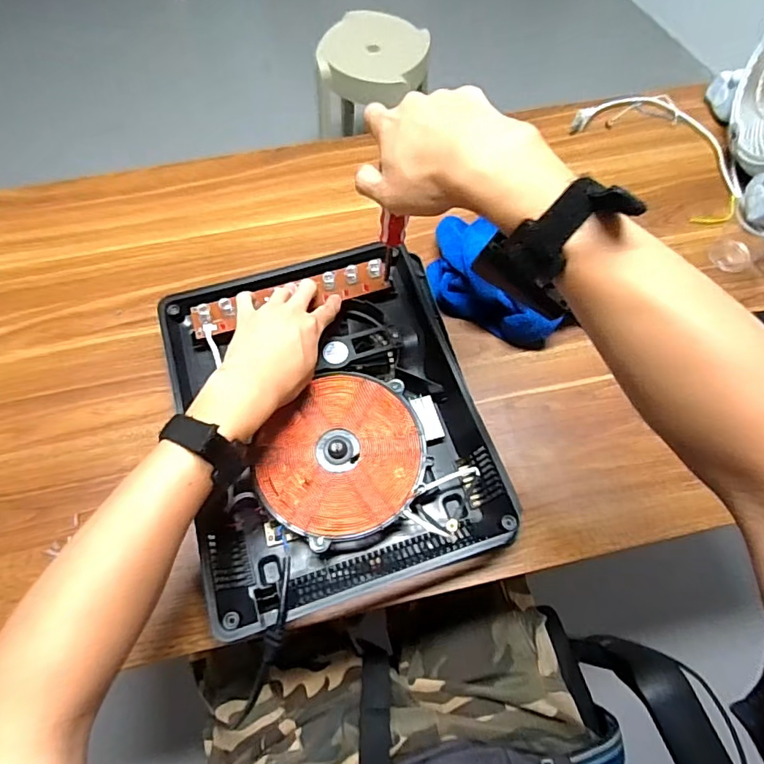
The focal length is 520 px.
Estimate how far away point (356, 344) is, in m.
0.482
